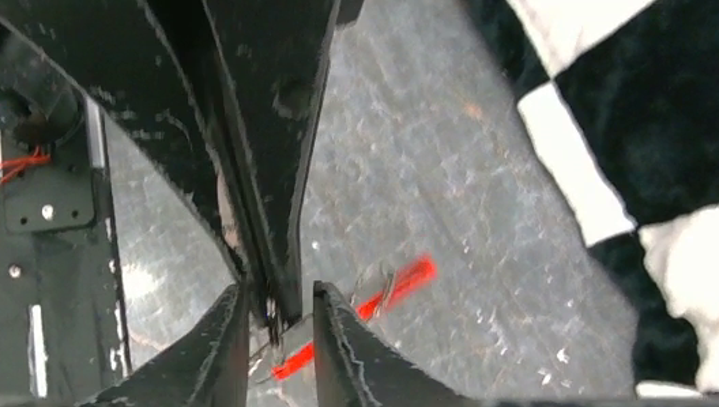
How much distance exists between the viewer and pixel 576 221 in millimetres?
555

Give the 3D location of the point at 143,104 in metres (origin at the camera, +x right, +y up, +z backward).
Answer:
(-0.038, 0.018, -0.101)

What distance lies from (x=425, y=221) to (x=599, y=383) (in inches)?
7.76

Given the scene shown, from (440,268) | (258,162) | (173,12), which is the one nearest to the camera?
(173,12)

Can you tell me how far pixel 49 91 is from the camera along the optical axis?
367 mm

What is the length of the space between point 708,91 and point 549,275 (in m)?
0.184

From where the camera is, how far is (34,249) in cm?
43.6

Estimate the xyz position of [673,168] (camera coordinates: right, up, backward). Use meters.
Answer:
(0.226, 0.025, -0.459)

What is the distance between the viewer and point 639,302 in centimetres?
51.6

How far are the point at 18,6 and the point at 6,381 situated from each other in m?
0.426

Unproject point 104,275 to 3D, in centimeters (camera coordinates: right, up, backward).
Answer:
(-20.3, -5.7, -44.6)

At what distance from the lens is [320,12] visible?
89mm

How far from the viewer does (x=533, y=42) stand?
0.535m

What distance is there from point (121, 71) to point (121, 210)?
0.407 metres

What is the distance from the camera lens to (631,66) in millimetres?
466

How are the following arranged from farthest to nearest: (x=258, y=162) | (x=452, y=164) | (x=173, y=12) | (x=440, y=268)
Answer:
(x=452, y=164) > (x=440, y=268) > (x=258, y=162) > (x=173, y=12)

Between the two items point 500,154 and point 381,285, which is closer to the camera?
point 381,285

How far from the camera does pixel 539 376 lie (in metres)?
0.502

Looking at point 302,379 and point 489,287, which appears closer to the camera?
point 302,379

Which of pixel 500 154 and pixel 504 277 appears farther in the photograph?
pixel 500 154

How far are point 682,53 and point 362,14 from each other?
269mm

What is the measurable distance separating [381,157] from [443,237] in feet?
0.291

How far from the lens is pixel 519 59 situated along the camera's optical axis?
55.0cm
